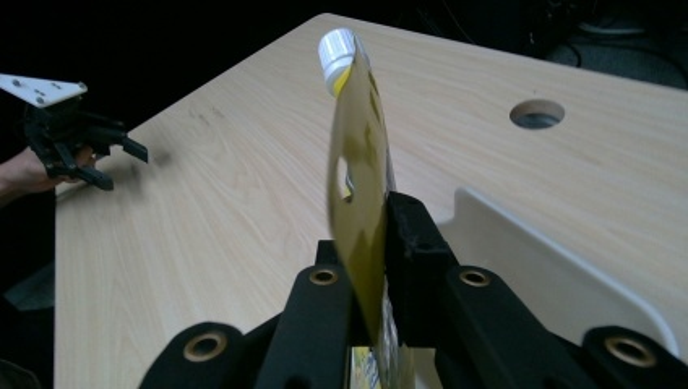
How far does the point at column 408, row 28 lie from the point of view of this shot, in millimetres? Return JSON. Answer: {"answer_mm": 1505}
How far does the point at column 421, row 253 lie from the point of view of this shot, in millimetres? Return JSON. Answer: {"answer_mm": 72}
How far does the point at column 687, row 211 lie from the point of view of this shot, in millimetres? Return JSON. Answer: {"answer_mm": 245}
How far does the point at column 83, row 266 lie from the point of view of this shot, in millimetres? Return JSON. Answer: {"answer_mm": 428}
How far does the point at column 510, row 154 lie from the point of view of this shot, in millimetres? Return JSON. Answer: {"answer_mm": 329}
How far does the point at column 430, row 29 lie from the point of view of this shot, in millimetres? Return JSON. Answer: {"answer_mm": 1463}
